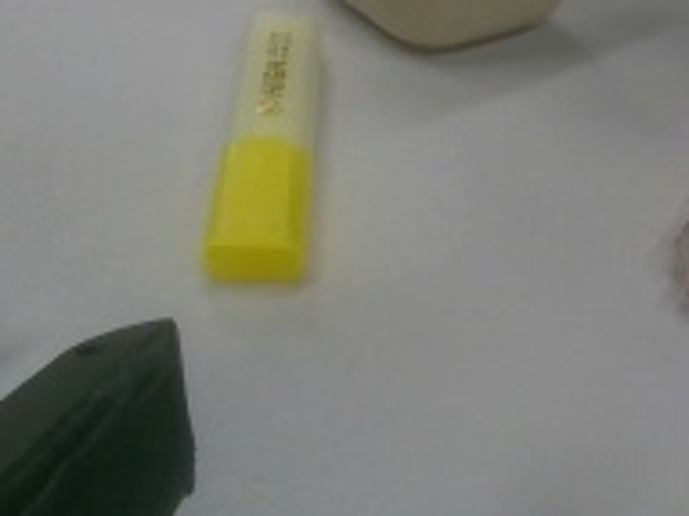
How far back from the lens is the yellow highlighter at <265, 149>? 21.4 cm
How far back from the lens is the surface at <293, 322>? 18.7 cm
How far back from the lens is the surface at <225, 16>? 29.5 cm
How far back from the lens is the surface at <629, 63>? 28.9 cm
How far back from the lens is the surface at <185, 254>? 20.3 cm
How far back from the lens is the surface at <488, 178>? 23.2 cm
